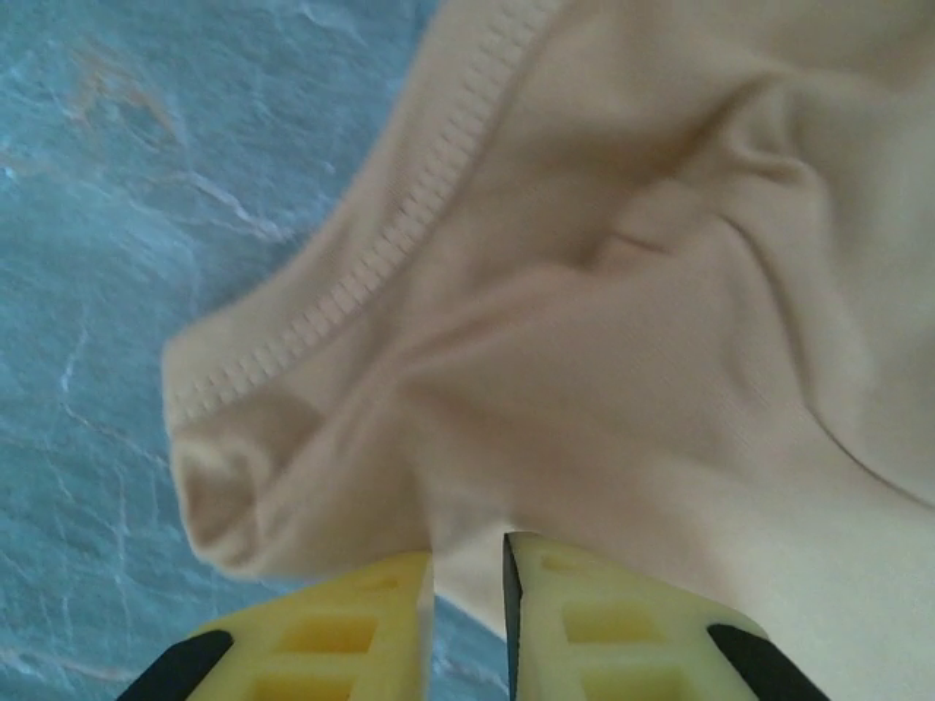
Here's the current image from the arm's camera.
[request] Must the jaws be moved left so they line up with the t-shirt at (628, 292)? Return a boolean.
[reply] false
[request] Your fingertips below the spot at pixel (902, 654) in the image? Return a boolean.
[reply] false
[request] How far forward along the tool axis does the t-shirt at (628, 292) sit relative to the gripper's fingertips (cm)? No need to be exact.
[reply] 1 cm
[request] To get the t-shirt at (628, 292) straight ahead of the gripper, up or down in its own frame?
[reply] up
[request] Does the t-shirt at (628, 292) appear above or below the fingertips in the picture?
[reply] above
